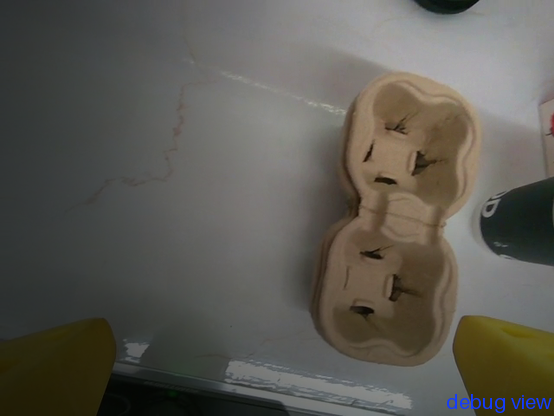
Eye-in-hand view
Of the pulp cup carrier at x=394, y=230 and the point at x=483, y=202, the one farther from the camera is the point at x=483, y=202.
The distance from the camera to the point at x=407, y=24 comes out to thirty-five centimetres.
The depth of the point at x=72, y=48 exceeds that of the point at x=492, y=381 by twenty-one centimetres.
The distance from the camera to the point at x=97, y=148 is twenty-eight centimetres.
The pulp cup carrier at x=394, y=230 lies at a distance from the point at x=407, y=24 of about twenty-three centimetres.
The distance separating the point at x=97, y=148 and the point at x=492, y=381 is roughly thirty centimetres.
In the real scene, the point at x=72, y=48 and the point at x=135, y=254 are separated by eighteen centimetres, point to point.
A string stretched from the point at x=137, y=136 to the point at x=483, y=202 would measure thirty-four centimetres.
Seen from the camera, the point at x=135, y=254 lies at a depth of twenty-eight centimetres.
